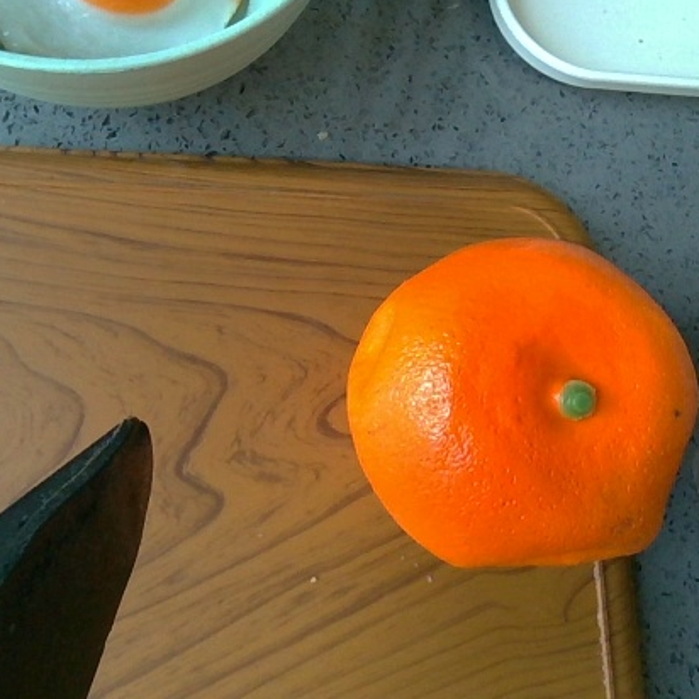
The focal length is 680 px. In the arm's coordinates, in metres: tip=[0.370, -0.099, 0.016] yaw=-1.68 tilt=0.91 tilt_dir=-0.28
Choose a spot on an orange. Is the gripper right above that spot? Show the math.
Orange: pixel (521, 384)
Going straight down, the gripper lands at: (317, 494)
Gap right in the image ≈ 0.027 m
Gap up in the image ≈ 0.015 m
Image right, in the arm's axes = (cos(yaw), sin(yaw)) = (cos(-1.68), sin(-1.68)) = (-0.109, -0.994)
Image up, in the arm's axes = (-sin(yaw), cos(yaw)) = (0.994, -0.109)
Move = gap right × image right + gap up × image up = 0.027 × (-0.109, -0.994) + 0.015 × (0.994, -0.109) = (0.012, -0.028) m
Goal = tip + move = (0.370, -0.099) + (0.012, -0.028) = (0.382, -0.127) m
Length of the move = √(0.012² + (-0.028)²) = 0.030 m
Lined up (within 0.02 m)? 0.030 ≥ 0.02, so no
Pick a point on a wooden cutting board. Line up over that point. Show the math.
Wooden cutting board: pixel (16, 301)
Going straight down, the gripper lands at: (317, 494)
Gap right in the image ≈ -0.081 m
Gap up in the image ≈ 0.045 m
Image right, in the arm's axes = (cos(yaw), sin(yaw)) = (cos(-1.68), sin(-1.68)) = (-0.109, -0.994)
Image up, in the arm's axes = (-sin(yaw), cos(yaw)) = (0.994, -0.109)
Move = gap right × image right + gap up × image up = -0.081 × (-0.109, -0.994) + 0.045 × (0.994, -0.109) = (0.054, 0.076) m
Goal = tip + move = (0.370, -0.099) + (0.054, 0.076) = (0.424, -0.023) m
Length of the move = √(0.054² + 0.076²) = 0.093 m
Lined up already (within 0.02 m)? 0.093 ≥ 0.02, so no
